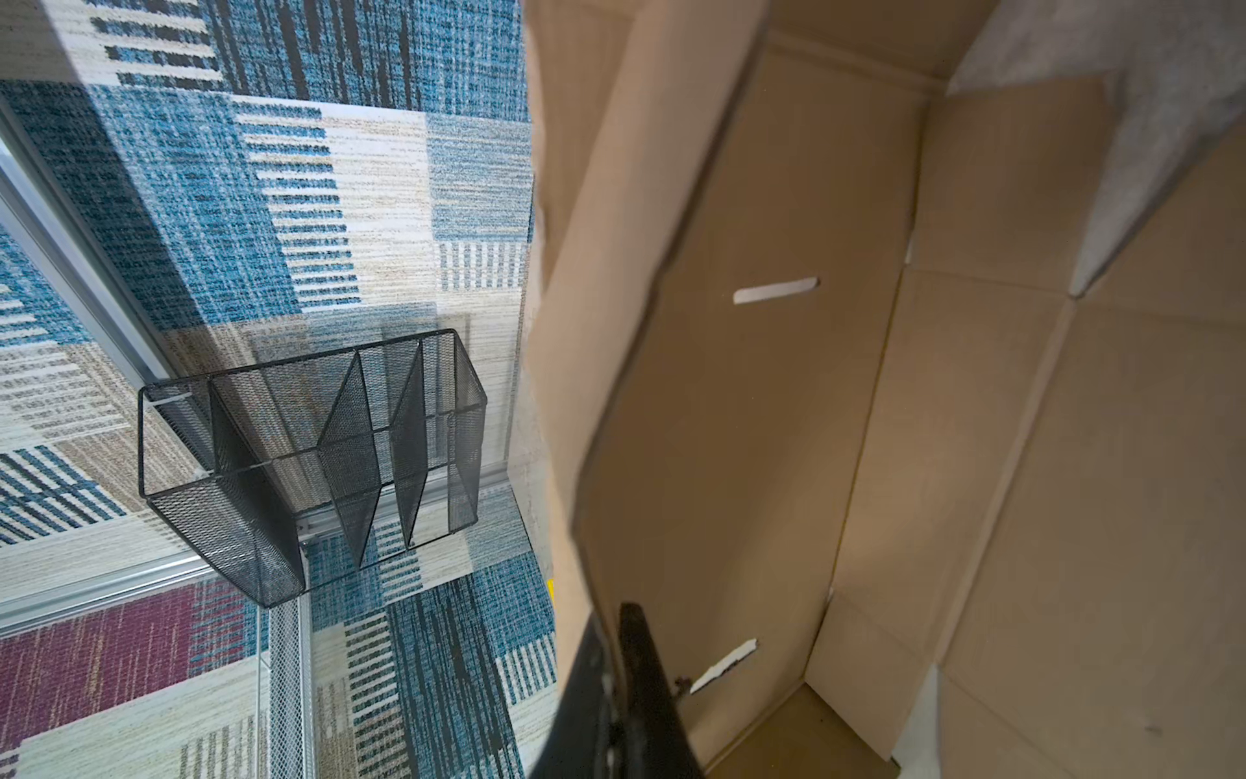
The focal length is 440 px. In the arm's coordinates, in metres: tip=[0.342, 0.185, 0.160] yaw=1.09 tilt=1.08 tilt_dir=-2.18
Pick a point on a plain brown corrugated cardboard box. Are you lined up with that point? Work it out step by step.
Plain brown corrugated cardboard box: at (954, 442)
Going straight down, the gripper lands at: (959, 463)
Error right in the image ≈ -0.003 m
Error up in the image ≈ 0.006 m
Image right, in the arm's axes = (cos(yaw), sin(yaw)) = (cos(1.09), sin(1.09)) = (0.462, 0.887)
Image up, in the arm's axes = (-sin(yaw), cos(yaw)) = (-0.887, 0.462)
Move = error right · image right + error up · image up = -0.003 · (0.462, 0.887) + 0.006 · (-0.887, 0.462) = (-0.007, 0.000) m
New position = tip + move = (0.342, 0.185) + (-0.007, 0.000) = (0.335, 0.185) m
Distance to move = √((-0.007)² + 0.000²) = 0.007 m
Lined up (within 0.02 m)? 0.007 < 0.02, so yes
